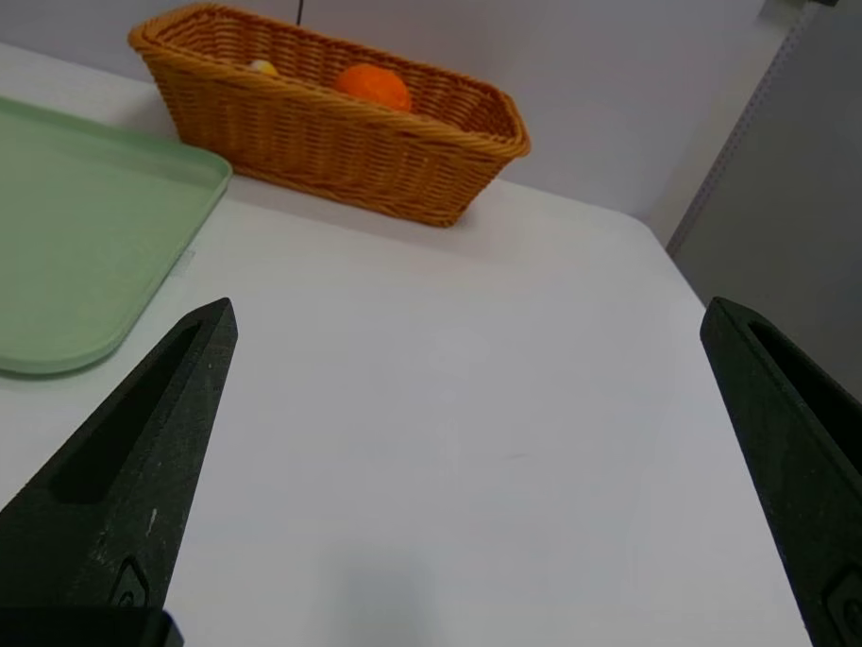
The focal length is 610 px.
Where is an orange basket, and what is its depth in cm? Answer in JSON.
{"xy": [306, 138], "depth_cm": 44.3}
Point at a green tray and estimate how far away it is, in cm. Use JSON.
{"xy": [4, 215], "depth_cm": 34.2}
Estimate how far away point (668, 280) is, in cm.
53.9
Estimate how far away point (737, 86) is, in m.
0.591
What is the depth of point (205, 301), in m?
0.331
